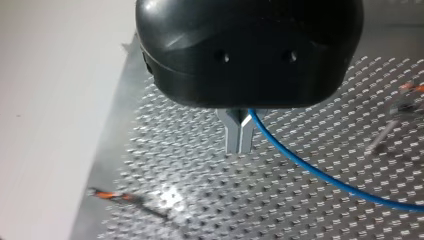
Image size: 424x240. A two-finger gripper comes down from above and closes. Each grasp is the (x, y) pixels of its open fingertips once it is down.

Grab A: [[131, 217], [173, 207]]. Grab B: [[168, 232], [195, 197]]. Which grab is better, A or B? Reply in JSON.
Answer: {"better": "A", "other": "misses"}

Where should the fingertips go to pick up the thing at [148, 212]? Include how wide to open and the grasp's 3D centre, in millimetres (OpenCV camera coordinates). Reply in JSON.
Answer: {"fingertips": [[148, 223], [157, 202]], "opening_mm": 29, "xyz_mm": [-86, 115, 418]}

